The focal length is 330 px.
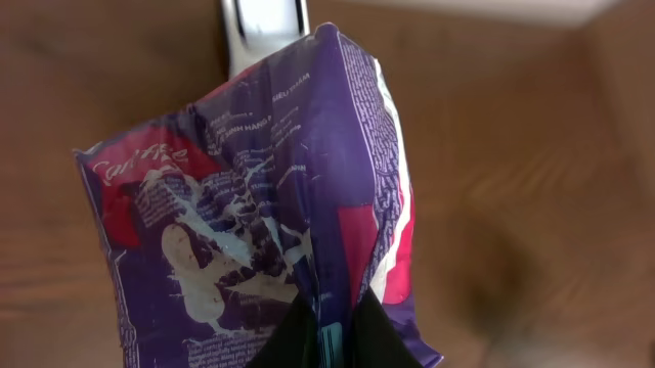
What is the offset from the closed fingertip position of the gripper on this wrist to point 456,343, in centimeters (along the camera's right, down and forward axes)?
(16.1, 16.7, 32.1)

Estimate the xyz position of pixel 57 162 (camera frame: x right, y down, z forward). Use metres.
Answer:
(-0.244, -0.021, 0.295)

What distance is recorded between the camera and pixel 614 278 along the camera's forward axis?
1.860ft

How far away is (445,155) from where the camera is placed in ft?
1.56

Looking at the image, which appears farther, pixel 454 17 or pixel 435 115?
pixel 454 17

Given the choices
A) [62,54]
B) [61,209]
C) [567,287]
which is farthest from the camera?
[567,287]

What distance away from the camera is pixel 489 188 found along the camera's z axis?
1.630 feet

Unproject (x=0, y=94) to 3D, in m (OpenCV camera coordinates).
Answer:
(-0.288, -0.079, 0.289)

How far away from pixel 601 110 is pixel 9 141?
922 mm

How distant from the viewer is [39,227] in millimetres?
280

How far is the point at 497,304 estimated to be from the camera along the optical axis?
45.5cm

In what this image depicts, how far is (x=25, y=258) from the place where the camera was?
27.2cm

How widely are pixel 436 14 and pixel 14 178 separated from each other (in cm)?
57.3

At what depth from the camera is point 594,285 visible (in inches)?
21.36

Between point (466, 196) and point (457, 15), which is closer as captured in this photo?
point (466, 196)

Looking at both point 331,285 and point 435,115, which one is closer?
point 331,285

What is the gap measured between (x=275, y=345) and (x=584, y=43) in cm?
90.6

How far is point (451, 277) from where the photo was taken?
1.427 feet

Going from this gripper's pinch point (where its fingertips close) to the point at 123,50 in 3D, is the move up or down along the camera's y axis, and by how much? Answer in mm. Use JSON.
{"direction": "up", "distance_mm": 171}

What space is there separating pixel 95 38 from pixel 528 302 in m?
0.63

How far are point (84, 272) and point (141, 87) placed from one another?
184 millimetres

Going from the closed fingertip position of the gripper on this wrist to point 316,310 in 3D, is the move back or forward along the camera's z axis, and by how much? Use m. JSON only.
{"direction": "back", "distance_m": 0.019}

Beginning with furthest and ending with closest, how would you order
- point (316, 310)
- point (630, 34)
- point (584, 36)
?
1. point (584, 36)
2. point (630, 34)
3. point (316, 310)

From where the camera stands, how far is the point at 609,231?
1.942ft

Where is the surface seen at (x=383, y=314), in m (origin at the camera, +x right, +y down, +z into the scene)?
(0.012, 0.029, 0.075)

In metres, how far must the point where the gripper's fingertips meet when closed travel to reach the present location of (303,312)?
0.02

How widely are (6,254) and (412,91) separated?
476 mm
